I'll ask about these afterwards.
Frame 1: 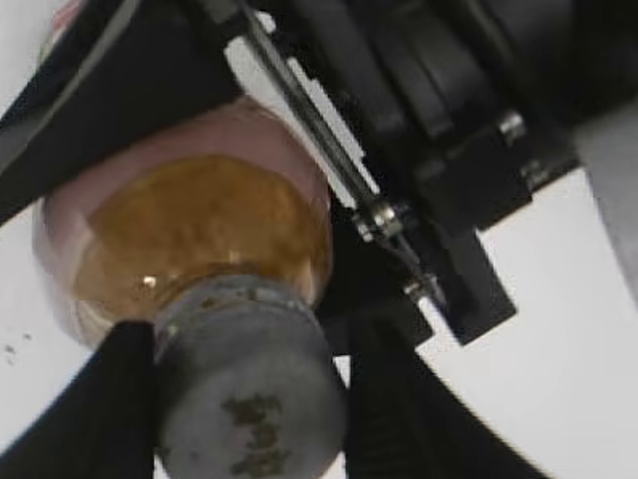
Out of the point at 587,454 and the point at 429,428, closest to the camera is the point at 429,428.
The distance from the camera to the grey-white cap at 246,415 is 4.2 inches.
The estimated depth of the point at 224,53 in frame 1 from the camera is 5.4 inches.
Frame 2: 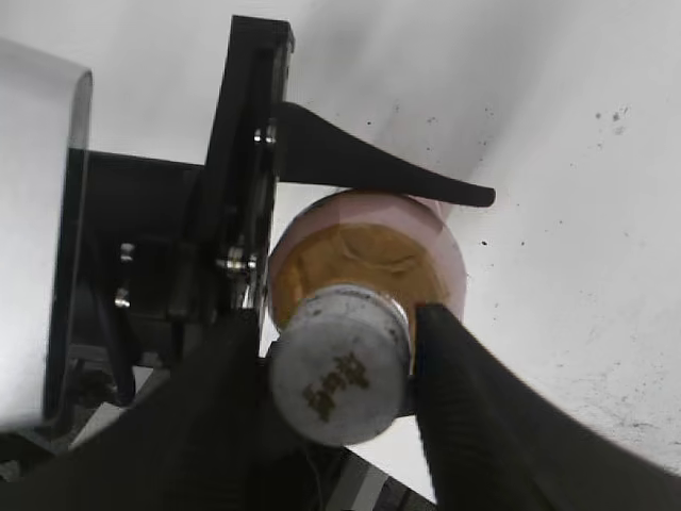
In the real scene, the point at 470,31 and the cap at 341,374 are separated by 9.7 inches, point to point.
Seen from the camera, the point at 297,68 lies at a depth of 12.3 inches.
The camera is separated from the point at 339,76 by 12.2 inches.
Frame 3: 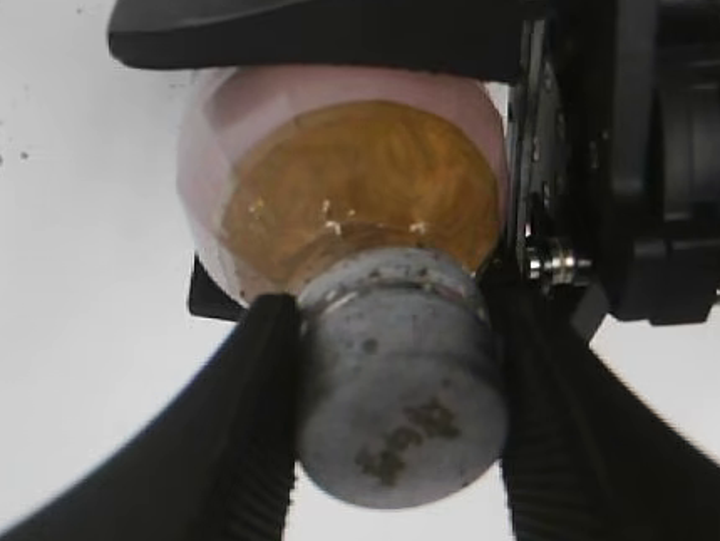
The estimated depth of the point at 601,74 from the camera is 5.2 inches.
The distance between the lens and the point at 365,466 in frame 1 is 4.1 inches.
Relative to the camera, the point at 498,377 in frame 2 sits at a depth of 3.4 inches.
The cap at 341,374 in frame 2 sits 4.2 inches from the camera.
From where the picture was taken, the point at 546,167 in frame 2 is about 11.8 inches away.
